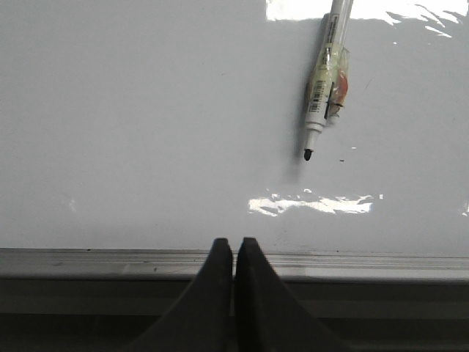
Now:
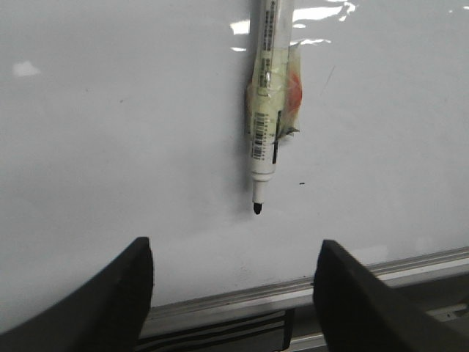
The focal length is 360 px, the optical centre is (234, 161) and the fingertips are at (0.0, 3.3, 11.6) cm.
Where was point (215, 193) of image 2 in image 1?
[272, 153]
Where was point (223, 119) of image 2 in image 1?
[288, 99]
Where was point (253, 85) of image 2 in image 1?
[316, 66]
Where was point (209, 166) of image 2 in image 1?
[272, 130]
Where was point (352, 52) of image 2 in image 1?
[384, 72]
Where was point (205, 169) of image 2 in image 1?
[269, 133]
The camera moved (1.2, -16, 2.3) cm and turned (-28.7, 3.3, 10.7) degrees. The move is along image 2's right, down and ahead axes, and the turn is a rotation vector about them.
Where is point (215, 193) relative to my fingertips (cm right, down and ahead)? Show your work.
Match in image 1: (272, 153)
Lens distortion: small
Without the rotation = (272, 153) rotated by (28.7, -3.3, -10.7) degrees = (234, -51)
Parallax in y = -51 - 193 = -244 px
Pixels from centre = -51 - 161 = -212 px
Depth = (focal length * move down - pixels from centre * move ahead) / parallax = (360 * (-16) - (-212) * 2.3) / (-244) = (-5760 - (-487.6)) / (-244) = -5272.4 / (-244) = 21.6 cm
Right of the camera = (x - centre x) * depth / focal length = (215 - 234) * 21.6 / 360 = -1.1 cm
Down from the camera = (y - centre y) * depth / focal length = (193 - 161) * 21.6 / 360 = 1.9 cm
Offset = (right, down, depth) - fingertips = (-1.1, 1.9, 21.6) - (0.0, 3.3, 11.6) = (-1.1, -1.4, 10.0) cm
Is that point where the fingertips would close? no
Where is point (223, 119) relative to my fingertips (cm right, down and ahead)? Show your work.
Match in image 1: (288, 99)
Lens distortion: small
Without the rotation = (288, 99) rotated by (28.7, -3.3, -10.7) degrees = (242, -133)
Parallax in y = -133 - 119 = -252 px
Pixels from centre = -133 - 161 = -294 px
Depth = (focal length * move down - pixels from centre * move ahead) / parallax = (360 * (-16) - (-294) * 2.3) / (-252) = (-5760 - (-676.2)) / (-252) = -5083.8 / (-252) = 20.2 cm
Right of the camera = (x - centre x) * depth / focal length = (223 - 234) * 20.2 / 360 = -0.6 cm
Down from the camera = (y - centre y) * depth / focal length = (119 - 161) * 20.2 / 360 = -2.4 cm
Offset = (right, down, depth) - fingertips = (-0.6, -2.4, 20.2) - (0.0, 3.3, 11.6) = (-0.6, -5.7, 8.6) cm
Is that point where the fingertips would close? no
